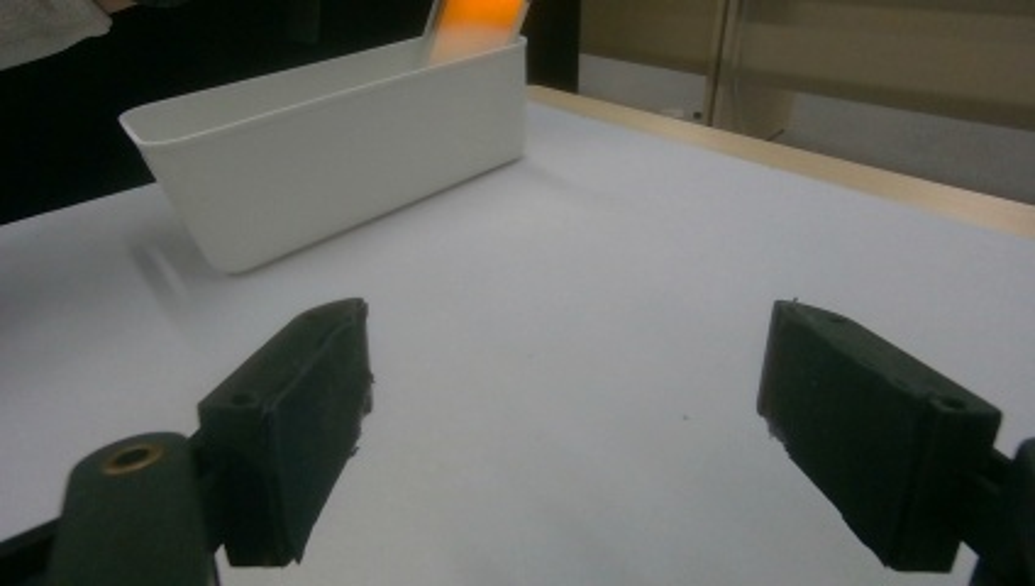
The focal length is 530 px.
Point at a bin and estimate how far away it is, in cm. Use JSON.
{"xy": [330, 152], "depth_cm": 33.4}
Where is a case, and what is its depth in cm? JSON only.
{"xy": [477, 25], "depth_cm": 42.6}
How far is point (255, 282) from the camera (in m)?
0.330
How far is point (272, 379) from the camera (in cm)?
6.8
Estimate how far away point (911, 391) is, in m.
0.068
